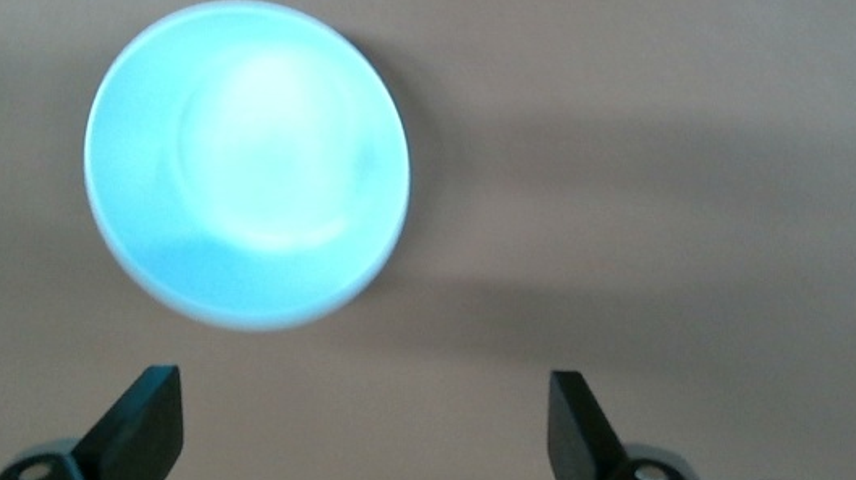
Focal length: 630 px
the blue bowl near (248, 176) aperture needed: 117 millimetres.
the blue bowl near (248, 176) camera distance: 270 millimetres.
